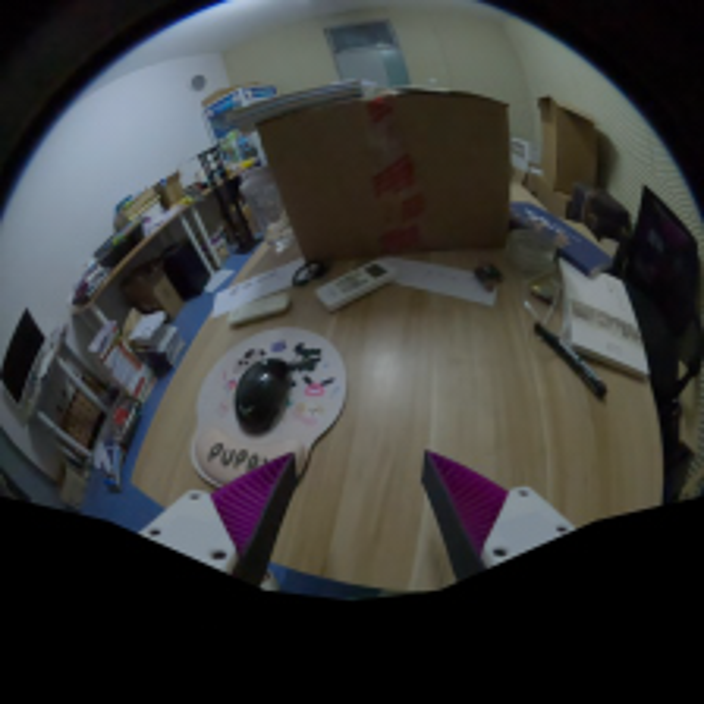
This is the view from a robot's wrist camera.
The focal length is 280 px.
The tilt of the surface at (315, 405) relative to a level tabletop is 1 deg.
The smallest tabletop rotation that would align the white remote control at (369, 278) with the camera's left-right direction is 27 deg.
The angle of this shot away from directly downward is 41 deg.
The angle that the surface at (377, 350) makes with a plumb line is 90 deg.
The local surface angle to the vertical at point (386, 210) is 1 deg.
